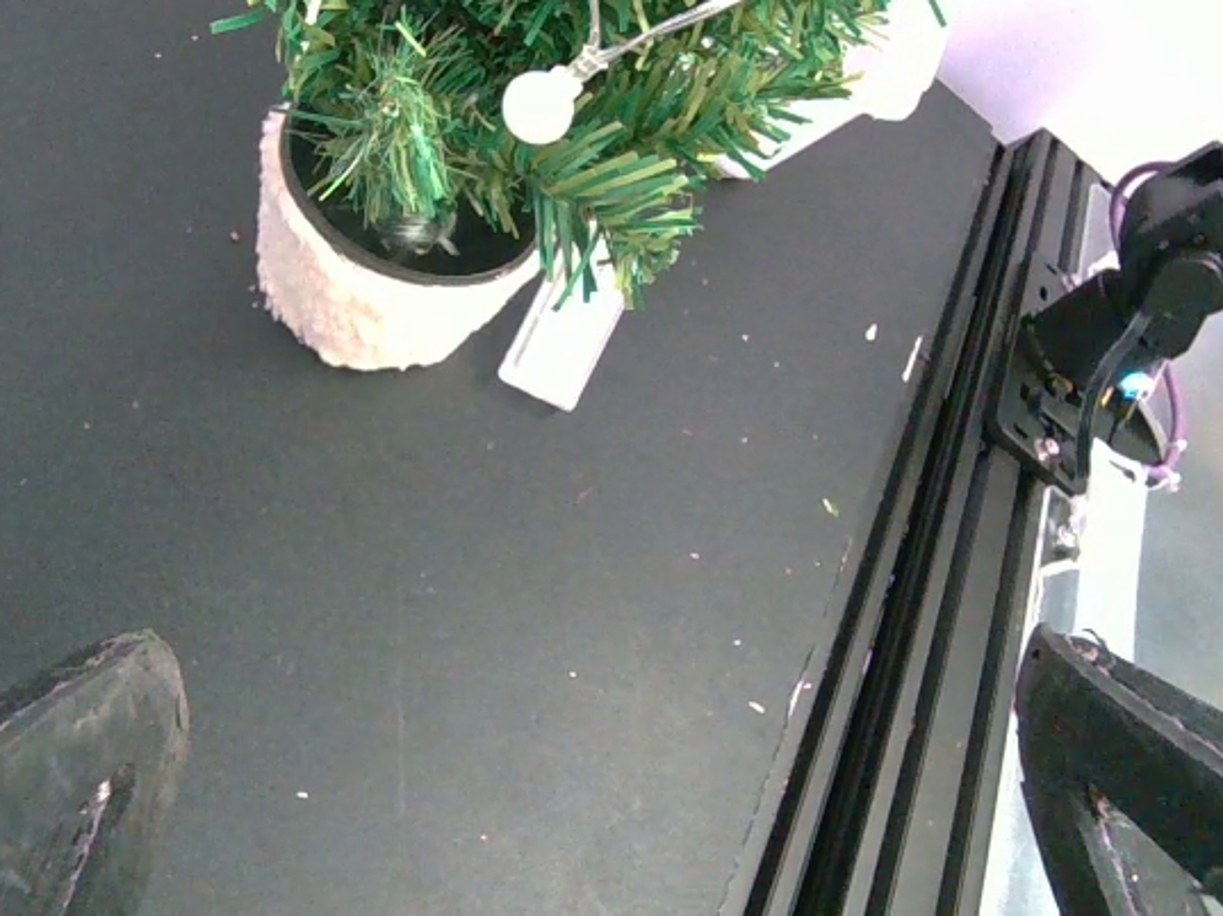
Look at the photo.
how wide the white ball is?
1.5 centimetres
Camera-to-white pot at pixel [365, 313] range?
30.1 centimetres
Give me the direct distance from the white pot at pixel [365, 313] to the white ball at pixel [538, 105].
13.3 centimetres
